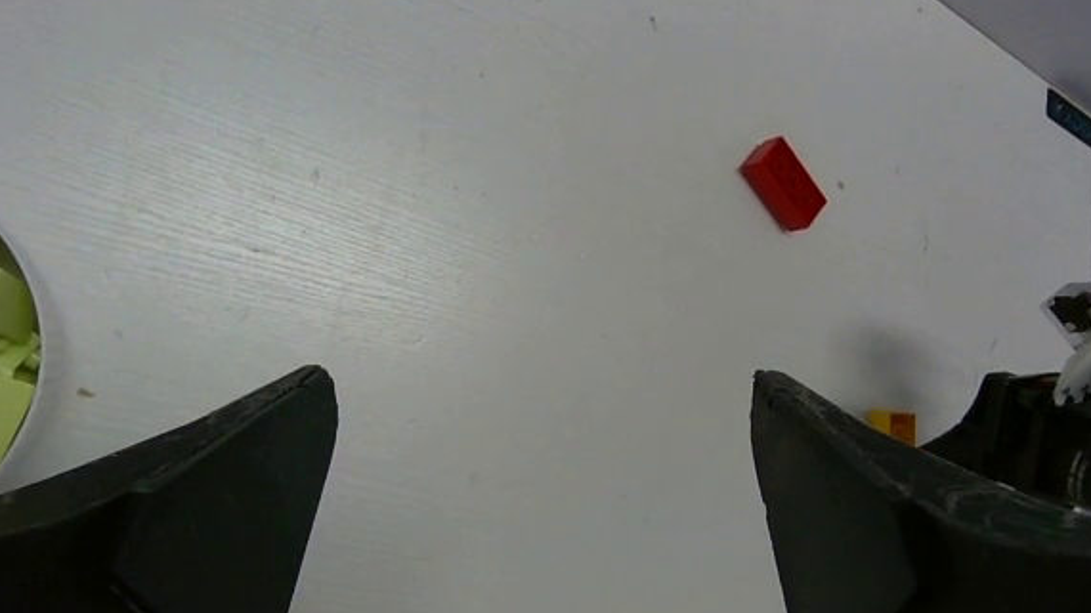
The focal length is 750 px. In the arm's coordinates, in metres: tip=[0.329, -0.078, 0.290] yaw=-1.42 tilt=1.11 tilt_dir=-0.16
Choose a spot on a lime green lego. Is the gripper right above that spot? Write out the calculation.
Lime green lego: pixel (0, 300)
Where the gripper would land: (278, 399)
Error right in the image ~ -0.110 m
Error up in the image ~ 0.032 m
Image right, in the arm's axes = (cos(yaw), sin(yaw)) = (cos(-1.42), sin(-1.42)) = (0.150, -0.989)
Image up, in the arm's axes = (-sin(yaw), cos(yaw)) = (0.989, 0.150)
Move = error right * image right + error up * image up = -0.110 * (0.150, -0.989) + 0.032 * (0.989, 0.150) = (0.015, 0.114) m
New position = tip + move = (0.329, -0.078) + (0.015, 0.114) = (0.344, 0.036) m
Length of the move = sqrt(0.015**2 + 0.114**2) = 0.115 m
Lined up (within 0.02 m)? 0.115 >= 0.02, so no
